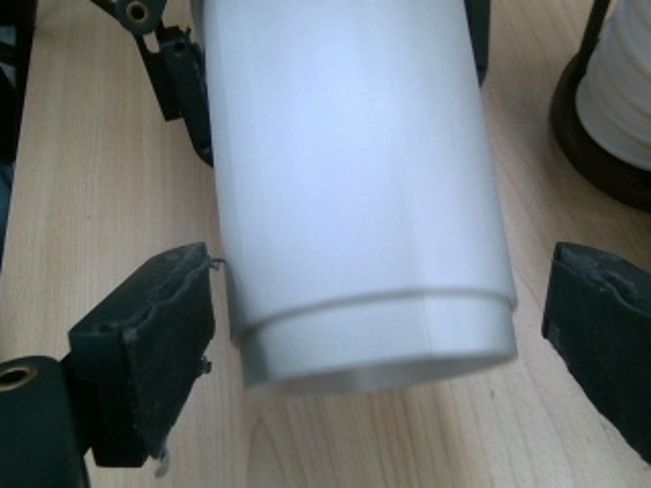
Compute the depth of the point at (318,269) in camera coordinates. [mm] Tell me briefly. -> Roughly 92 millimeters.
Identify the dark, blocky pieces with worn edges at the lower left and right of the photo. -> They appear to be the fingers of a gripper.
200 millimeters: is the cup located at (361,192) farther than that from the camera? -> no
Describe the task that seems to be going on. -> A robot seems to be handling a cup-like container over a table.
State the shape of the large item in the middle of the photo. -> roughly cylindrical
